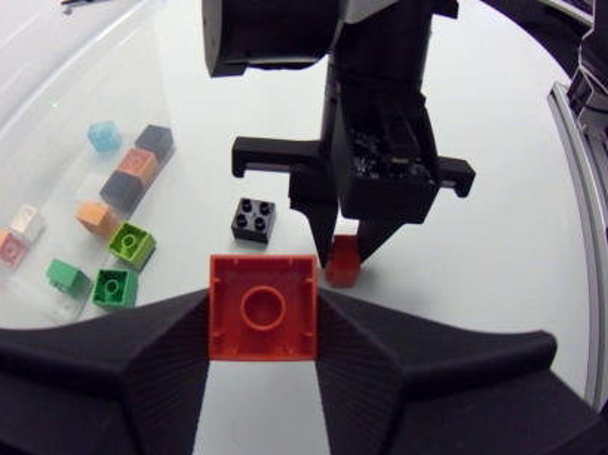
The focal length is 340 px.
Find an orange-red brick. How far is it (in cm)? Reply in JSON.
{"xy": [264, 309], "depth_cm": 9.7}
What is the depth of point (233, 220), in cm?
28.6
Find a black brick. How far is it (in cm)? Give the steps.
Location: (255, 220)
Opposite edges: (249, 241), (257, 200)
Apparent size = sqrt((257 - 249)^2 + (241 - 200)^2) = 42 px
Real size: about 3.6 cm
Depth = focal length * real size / apparent size = 340 * 3.6 / 42 = 29.1 cm
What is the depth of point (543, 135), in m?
0.338
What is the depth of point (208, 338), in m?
0.092
